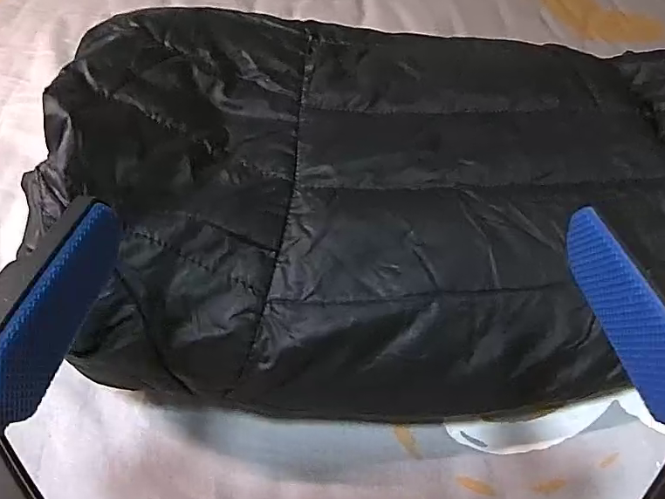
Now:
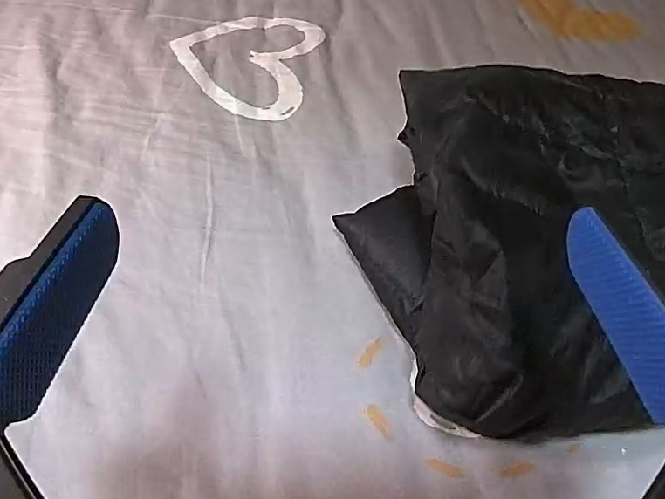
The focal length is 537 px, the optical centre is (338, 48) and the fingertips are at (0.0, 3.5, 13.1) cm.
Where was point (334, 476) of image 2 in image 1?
[357, 494]
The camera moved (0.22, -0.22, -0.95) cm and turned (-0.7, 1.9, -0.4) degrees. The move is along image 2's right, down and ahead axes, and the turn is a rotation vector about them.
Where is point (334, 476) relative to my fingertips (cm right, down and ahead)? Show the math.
Match in image 1: (357, 494)
Lens distortion: too large to triangulate
Depth ≈ 15.5 cm
Right of the camera ≈ -0.2 cm
Down from the camera ≈ 16.2 cm
Offset = (right, down, depth) − fingertips = (-0.2, 16.2, 15.5) − (0.0, 3.5, 13.1) = (-0.2, 12.7, 2.4) cm
Is that point where the fingertips would close? no
